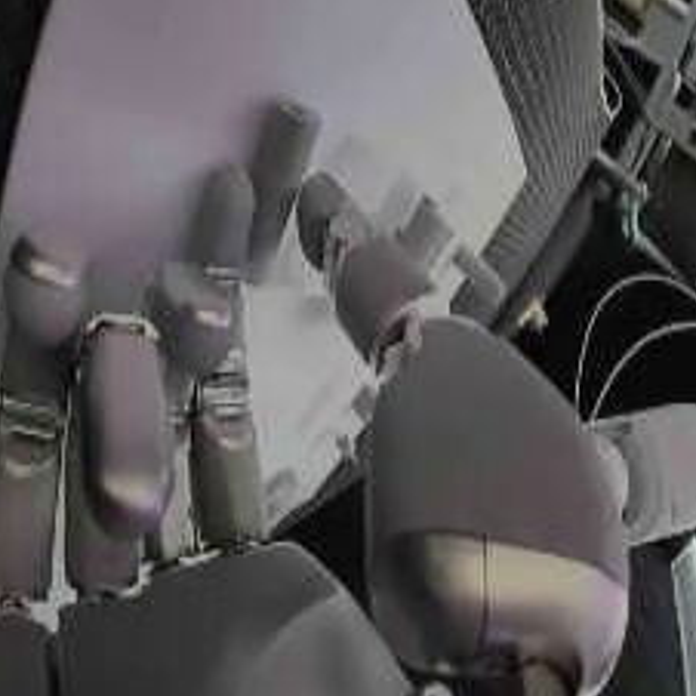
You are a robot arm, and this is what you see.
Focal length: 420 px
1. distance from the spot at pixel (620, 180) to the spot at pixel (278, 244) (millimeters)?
1262 mm
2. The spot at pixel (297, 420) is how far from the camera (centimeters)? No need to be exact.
29 cm
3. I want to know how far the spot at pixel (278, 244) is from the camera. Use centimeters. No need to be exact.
15 cm
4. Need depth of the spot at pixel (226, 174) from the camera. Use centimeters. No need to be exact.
12 cm
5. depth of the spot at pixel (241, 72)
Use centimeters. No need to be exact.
10 cm
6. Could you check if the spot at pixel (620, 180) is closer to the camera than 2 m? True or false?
True
